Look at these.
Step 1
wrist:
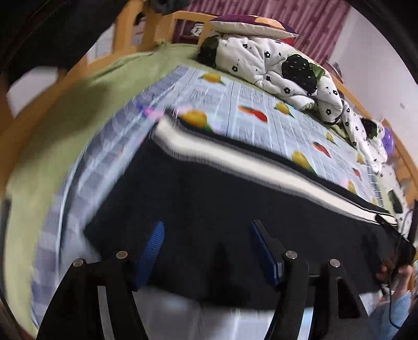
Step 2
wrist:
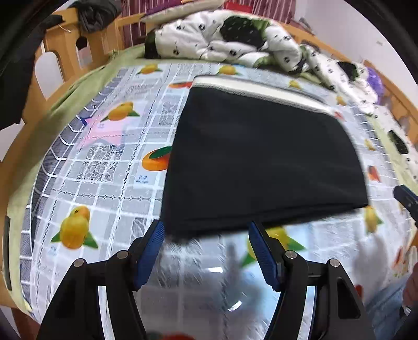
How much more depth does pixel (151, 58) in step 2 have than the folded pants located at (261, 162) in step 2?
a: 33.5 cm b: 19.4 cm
a

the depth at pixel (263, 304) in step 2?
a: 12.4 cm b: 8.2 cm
a

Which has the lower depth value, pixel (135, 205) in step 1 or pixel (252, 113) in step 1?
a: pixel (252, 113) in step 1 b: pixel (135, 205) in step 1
b

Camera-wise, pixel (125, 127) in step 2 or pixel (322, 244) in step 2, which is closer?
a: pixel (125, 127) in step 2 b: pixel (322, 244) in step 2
b

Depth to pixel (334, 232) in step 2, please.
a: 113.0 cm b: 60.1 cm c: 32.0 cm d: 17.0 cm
d

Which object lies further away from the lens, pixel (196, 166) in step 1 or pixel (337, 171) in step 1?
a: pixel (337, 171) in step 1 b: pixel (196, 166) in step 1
a

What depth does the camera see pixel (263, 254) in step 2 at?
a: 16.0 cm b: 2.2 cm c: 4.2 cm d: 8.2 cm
d

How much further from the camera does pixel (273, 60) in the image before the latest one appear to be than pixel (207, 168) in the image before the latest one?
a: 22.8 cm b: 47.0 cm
a

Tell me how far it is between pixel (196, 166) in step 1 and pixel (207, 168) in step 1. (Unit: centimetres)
1.4 cm

